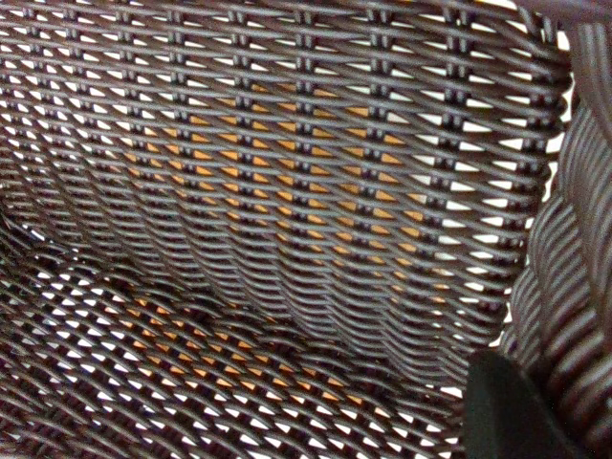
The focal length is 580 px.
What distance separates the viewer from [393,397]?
0.237 m
